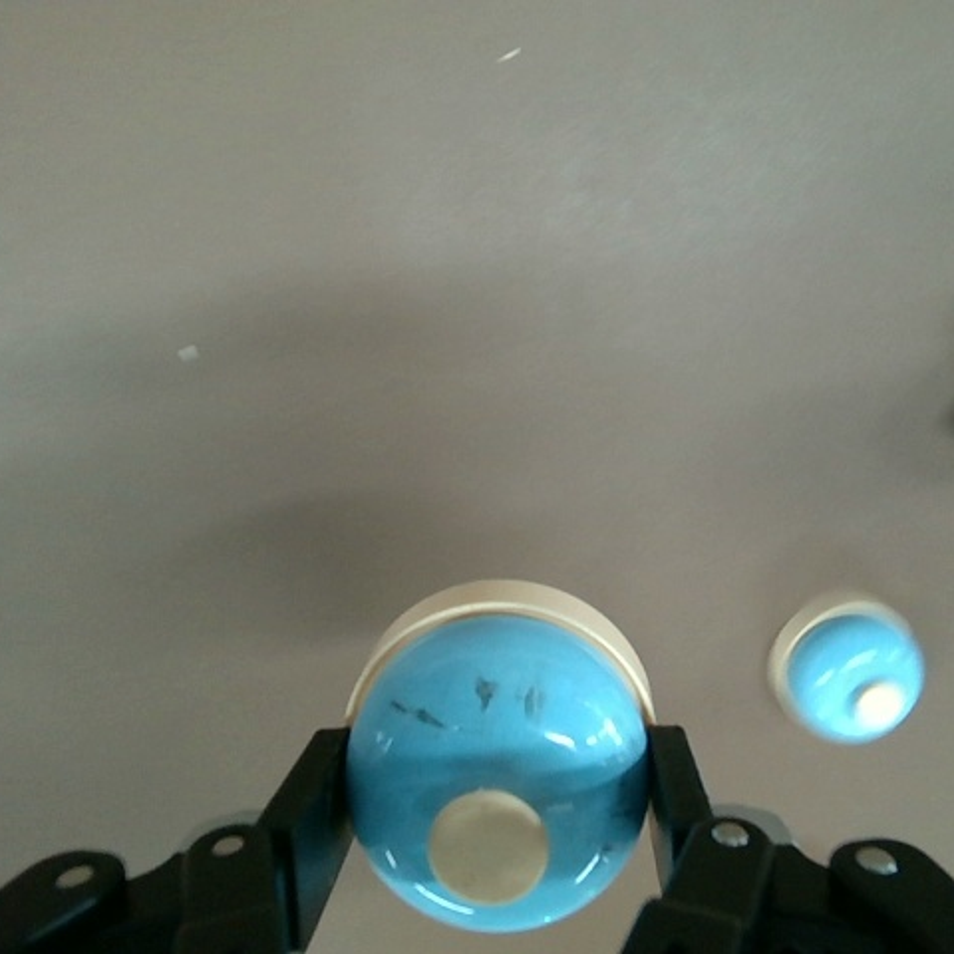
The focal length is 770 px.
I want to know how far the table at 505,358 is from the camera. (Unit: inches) Maybe 12.3 in.
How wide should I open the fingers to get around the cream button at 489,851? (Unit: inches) Approximately 0.7 in.
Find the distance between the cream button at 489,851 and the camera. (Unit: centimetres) The cream button at 489,851 sits about 12.4 cm away.
